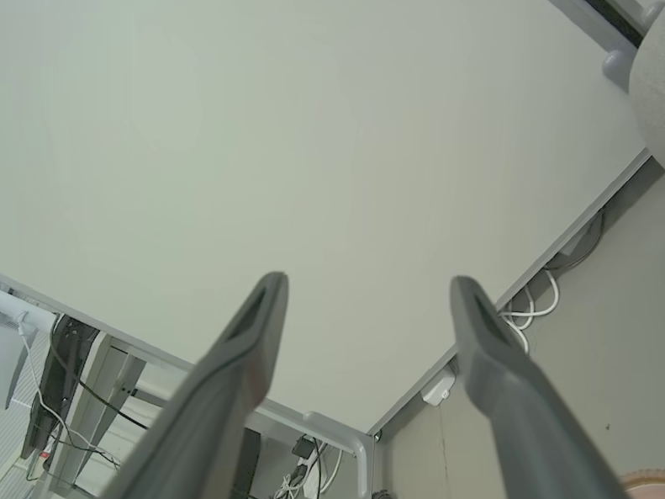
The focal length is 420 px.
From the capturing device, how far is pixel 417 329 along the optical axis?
873 mm

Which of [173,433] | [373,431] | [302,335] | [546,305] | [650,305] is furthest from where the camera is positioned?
[373,431]

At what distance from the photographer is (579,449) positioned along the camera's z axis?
0.06 meters

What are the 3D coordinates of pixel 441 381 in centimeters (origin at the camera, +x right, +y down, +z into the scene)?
(25.8, 31.4, 94.7)

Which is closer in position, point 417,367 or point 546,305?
point 546,305

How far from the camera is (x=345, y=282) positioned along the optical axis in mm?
831

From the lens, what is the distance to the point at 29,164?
2.527 feet

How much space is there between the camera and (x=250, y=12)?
623 mm

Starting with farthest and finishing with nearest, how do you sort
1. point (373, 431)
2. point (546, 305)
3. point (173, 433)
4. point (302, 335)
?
1. point (373, 431)
2. point (302, 335)
3. point (546, 305)
4. point (173, 433)

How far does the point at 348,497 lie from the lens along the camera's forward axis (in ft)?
3.65

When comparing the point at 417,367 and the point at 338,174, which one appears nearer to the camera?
the point at 338,174

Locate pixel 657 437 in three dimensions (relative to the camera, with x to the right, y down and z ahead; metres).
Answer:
(0.422, 0.244, 0.477)

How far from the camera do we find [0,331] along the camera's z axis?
1086 millimetres

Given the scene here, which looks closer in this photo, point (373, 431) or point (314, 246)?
point (314, 246)

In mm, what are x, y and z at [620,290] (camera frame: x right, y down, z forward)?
(485, 69, 646)

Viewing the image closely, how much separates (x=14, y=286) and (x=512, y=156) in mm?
1032

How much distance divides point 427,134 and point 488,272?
30.1 cm

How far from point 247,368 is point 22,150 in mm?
875

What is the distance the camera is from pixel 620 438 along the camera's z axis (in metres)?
0.52

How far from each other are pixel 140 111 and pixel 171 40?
5.00 inches

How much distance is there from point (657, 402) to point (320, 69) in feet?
2.24

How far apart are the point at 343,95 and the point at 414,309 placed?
17.29 inches

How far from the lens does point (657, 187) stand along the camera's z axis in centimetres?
68.0
